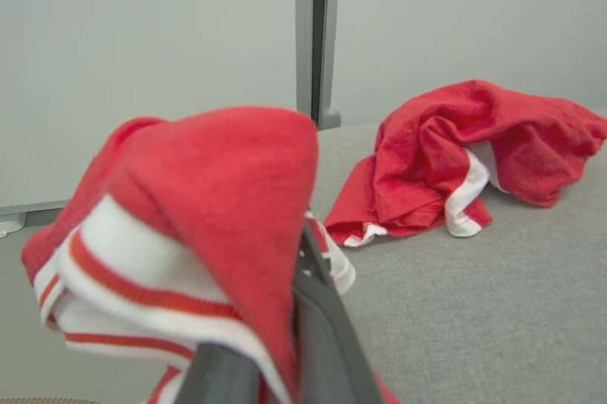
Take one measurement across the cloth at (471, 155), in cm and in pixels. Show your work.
Real span ≈ 22.7 cm
Edges: (333, 206), (590, 112)
Span in the image = √((590 − 333)² + (206 − 112)²) = 274 px
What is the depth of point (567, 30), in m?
0.67
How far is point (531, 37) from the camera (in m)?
0.67
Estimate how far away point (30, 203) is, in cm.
79.6
